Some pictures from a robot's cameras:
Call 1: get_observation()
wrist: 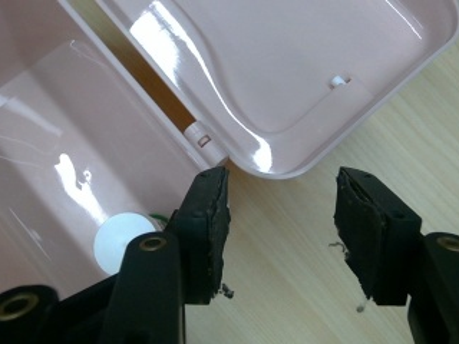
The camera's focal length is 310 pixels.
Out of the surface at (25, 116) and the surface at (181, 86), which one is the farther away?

The surface at (25, 116), it's more distant.

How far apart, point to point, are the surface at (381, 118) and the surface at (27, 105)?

About 29.7 centimeters.

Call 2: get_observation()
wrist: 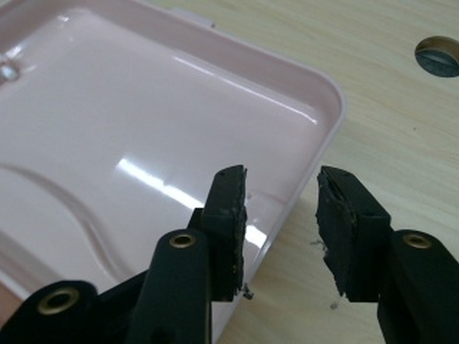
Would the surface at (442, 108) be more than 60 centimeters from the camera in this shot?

No.

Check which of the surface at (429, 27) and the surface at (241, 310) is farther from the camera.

Probably the surface at (429, 27).

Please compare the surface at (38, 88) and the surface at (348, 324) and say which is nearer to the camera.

The surface at (348, 324), by the look of it.

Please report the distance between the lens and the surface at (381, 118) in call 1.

The surface at (381, 118) in call 1 sits about 25.7 centimeters away.

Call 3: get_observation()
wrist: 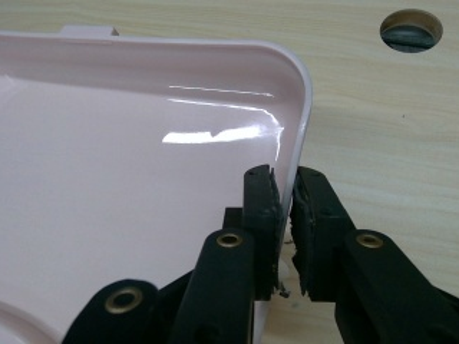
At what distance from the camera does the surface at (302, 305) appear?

I'd estimate 19.7 centimeters.

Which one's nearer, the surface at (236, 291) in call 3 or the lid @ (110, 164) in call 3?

Pretty sure it's the surface at (236, 291) in call 3.

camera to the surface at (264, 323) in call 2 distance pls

Depth: 21.1 centimeters.

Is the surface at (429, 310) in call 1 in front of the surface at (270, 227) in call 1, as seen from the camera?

Yes.

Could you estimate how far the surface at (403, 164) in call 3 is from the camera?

It's 21.4 centimeters away.

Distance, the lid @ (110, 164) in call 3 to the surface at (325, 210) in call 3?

About 14.7 centimeters apart.

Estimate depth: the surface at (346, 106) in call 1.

The camera is 16.2 centimeters from the surface at (346, 106) in call 1.

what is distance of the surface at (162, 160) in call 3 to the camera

Roughly 17.8 centimeters.

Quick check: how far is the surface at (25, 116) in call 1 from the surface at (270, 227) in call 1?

About 22.1 centimeters apart.

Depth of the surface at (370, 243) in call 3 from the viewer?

Its depth is about 6.8 centimeters.

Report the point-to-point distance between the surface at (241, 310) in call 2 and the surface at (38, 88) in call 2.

Just about 27.5 centimeters.

